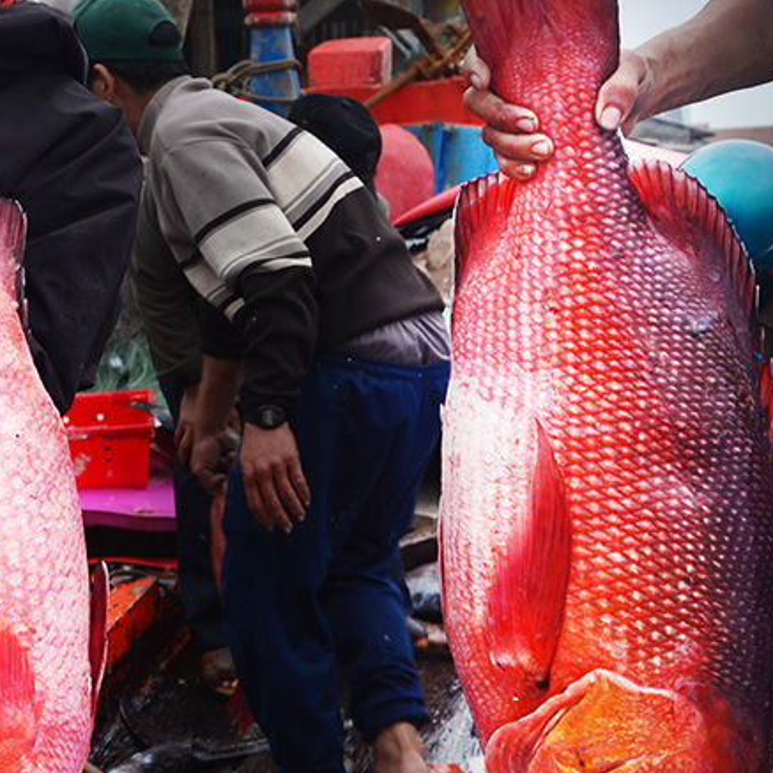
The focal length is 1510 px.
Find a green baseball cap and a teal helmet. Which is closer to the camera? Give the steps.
Green baseball cap: pixel (126, 27), depth ≈ 262.8 cm
Teal helmet: pixel (757, 197), depth ≈ 237.8 cm
Depths: 237.8 < 262.8
Closer to the camera: teal helmet
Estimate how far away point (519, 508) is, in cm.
119.2
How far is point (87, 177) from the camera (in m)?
1.330
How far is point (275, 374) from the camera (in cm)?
225.5
